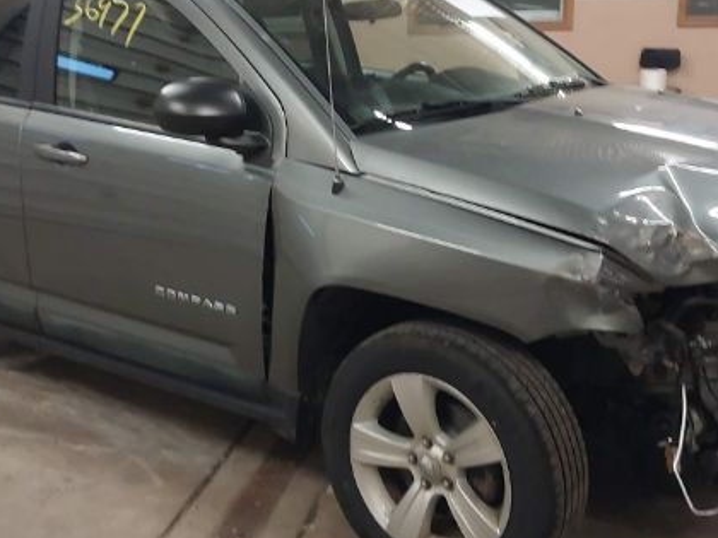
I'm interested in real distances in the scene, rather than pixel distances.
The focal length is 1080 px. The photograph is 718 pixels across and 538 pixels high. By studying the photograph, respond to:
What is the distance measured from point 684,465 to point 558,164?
2.82 ft

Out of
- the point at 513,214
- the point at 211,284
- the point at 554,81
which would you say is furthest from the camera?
the point at 554,81

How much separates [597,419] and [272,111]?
126 centimetres

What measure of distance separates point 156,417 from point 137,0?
158 cm

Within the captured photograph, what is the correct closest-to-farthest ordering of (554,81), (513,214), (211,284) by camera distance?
(513,214)
(211,284)
(554,81)

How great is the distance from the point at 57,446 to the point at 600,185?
2203mm

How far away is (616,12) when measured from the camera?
848cm

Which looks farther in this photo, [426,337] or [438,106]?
[438,106]

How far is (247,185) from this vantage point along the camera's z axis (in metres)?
3.04

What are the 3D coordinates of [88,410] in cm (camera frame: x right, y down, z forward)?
(-104, 54, 412)

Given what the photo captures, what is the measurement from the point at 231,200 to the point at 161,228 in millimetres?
302

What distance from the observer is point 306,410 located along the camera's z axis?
10.4ft

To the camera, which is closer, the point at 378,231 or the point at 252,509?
the point at 378,231

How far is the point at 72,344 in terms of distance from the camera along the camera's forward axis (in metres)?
3.71

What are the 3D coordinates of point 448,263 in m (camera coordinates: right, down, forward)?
(0.22, -0.01, 2.65)

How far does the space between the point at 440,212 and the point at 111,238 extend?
1.21m

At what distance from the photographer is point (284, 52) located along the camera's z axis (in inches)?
122

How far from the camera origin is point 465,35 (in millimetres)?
3833

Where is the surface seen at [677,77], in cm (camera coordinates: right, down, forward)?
(250, -151, 850)

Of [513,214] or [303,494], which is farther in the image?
[303,494]

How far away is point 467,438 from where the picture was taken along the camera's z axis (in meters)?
2.73

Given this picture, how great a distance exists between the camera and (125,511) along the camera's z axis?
340 centimetres

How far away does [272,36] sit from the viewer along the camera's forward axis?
3.13 meters
